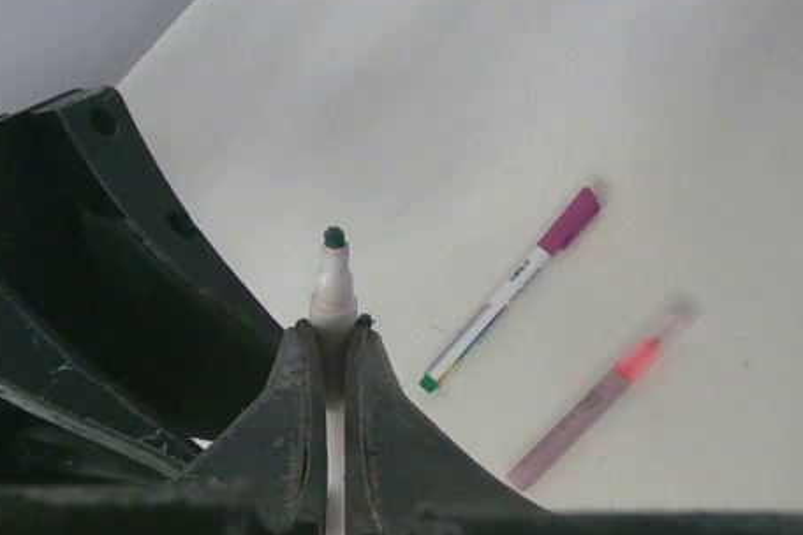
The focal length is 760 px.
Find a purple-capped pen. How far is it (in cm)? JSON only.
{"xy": [571, 224], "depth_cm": 41.1}
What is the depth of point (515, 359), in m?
0.40
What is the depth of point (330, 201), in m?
0.50
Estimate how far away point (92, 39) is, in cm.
68.9
